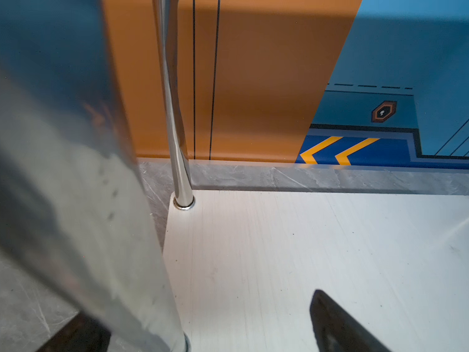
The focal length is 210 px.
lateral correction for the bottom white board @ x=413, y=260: right
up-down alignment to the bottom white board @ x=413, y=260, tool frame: down: 0.106 metres
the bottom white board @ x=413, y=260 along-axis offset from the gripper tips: 0.125 metres
